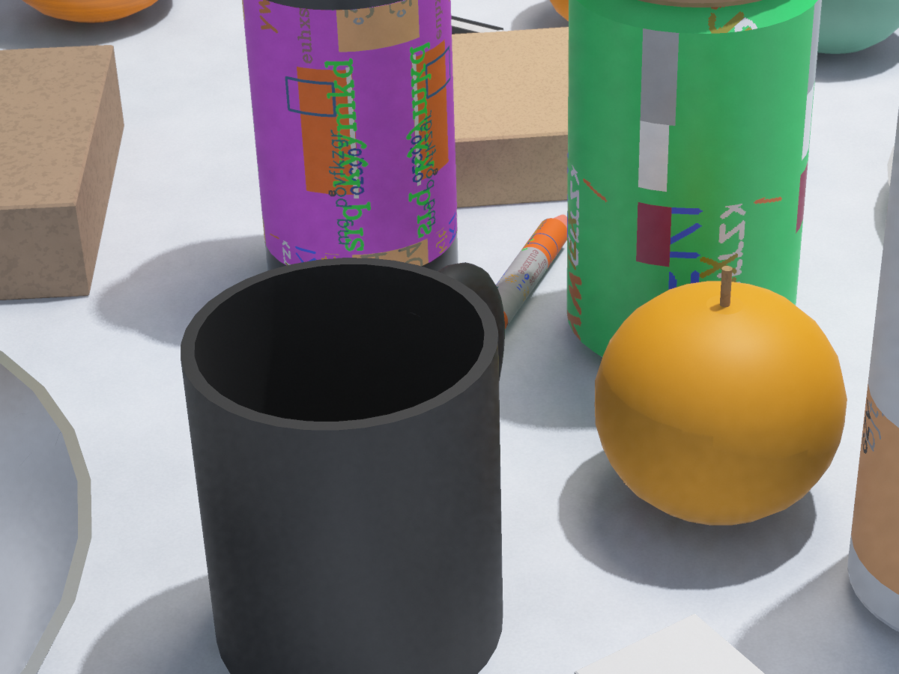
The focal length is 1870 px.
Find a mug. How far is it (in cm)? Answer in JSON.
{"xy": [351, 497], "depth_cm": 38.5}
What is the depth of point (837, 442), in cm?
45.7
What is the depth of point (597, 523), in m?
0.47
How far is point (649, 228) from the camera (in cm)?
49.7
